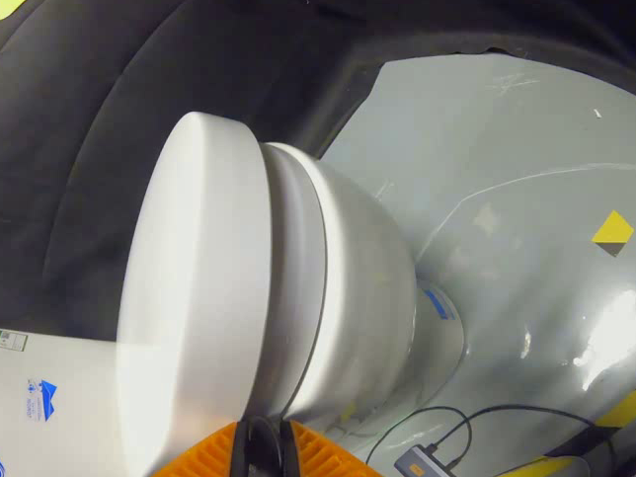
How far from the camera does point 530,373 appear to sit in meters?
0.304

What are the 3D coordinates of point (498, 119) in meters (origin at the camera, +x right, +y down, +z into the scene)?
(0.327, -0.256, 0.476)

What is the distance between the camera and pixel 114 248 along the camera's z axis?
76.5 centimetres

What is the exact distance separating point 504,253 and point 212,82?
0.728 meters

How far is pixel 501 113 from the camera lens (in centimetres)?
47.1

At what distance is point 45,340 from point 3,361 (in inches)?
3.80

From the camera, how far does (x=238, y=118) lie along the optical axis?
76.6 cm

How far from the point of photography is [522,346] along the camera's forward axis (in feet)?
1.090

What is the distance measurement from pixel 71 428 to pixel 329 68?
1.082 meters

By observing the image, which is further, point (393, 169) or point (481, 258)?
point (393, 169)

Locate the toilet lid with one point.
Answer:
(198,290)

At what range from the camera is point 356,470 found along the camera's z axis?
83 millimetres

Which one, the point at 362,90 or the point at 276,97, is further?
the point at 362,90

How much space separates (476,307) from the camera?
41.0 centimetres

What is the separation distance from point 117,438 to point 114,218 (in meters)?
0.631

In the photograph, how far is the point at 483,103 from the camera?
0.507 m

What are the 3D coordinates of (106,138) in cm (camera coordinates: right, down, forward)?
(-47.3, -29.7, 61.2)

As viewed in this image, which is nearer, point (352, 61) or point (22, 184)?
point (22, 184)
